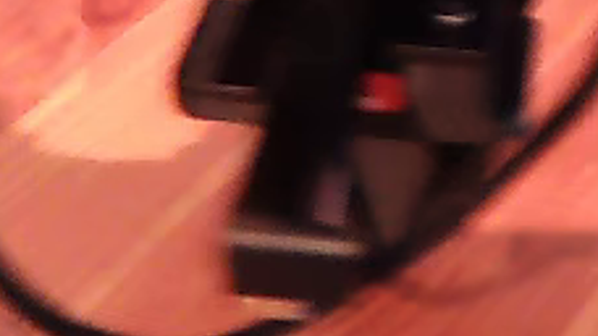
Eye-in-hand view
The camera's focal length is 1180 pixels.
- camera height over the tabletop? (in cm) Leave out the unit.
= 22.6
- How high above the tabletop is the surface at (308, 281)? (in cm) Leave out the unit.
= 10.1
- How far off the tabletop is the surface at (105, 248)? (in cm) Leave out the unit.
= 0.0
